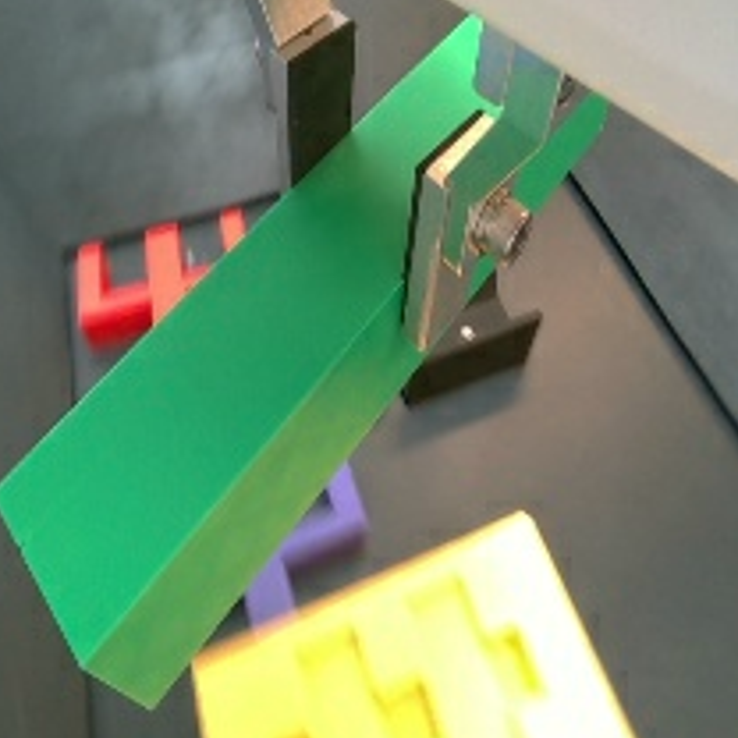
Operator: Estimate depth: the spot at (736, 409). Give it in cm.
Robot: 49.2 cm.
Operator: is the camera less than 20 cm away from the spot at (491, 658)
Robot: No.
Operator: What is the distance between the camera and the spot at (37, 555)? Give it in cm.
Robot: 11.1 cm.
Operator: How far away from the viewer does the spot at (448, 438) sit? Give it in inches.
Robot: 18.6 in.
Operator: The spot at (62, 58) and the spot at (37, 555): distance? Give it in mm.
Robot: 533 mm.
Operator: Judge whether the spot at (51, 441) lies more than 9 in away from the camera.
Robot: No.
